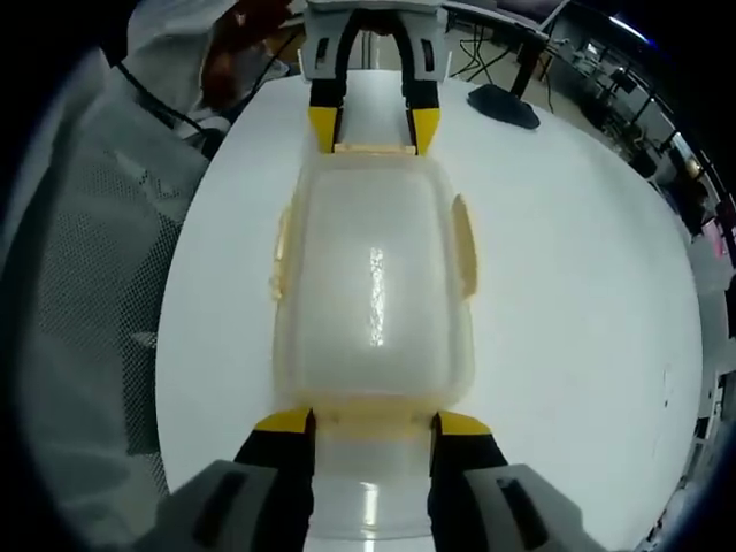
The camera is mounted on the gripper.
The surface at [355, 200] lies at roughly 16.1 centimeters from the camera.
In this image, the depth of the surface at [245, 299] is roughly 14.1 centimeters.
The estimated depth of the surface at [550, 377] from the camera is 12.9 centimeters.
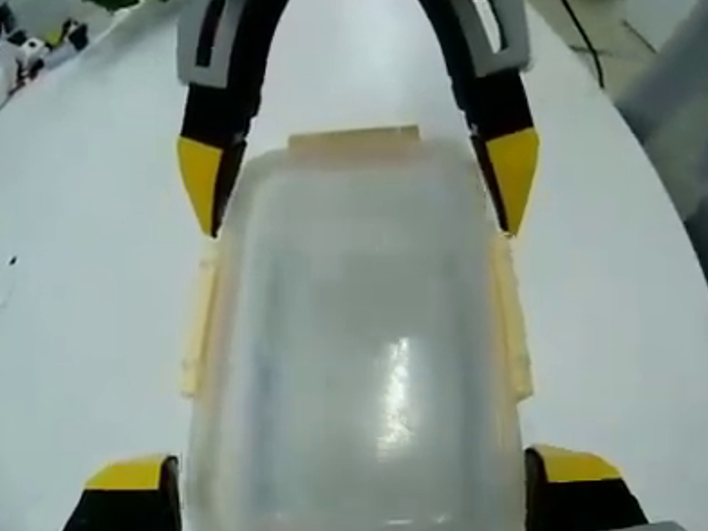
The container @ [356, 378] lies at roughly 16.8 centimeters from the camera.
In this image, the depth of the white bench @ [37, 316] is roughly 23.6 centimeters.
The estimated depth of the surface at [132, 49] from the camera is 48.9 centimeters.
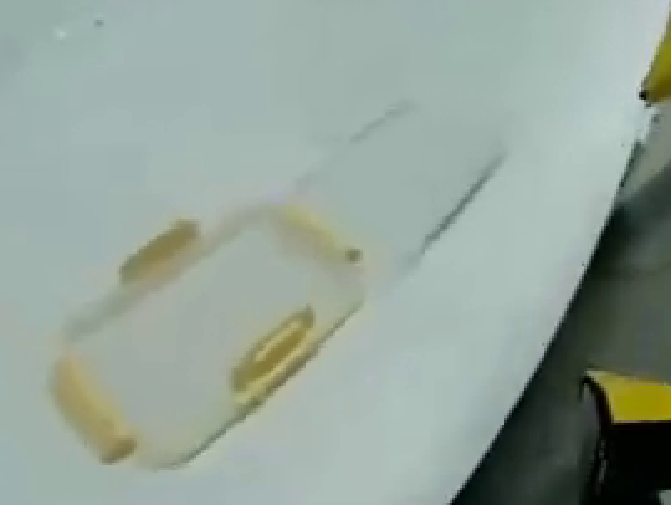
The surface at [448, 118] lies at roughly 48.3 centimeters from the camera.
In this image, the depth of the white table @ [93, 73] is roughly 48.4 centimeters.
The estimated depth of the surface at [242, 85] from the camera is 48.9 centimeters.
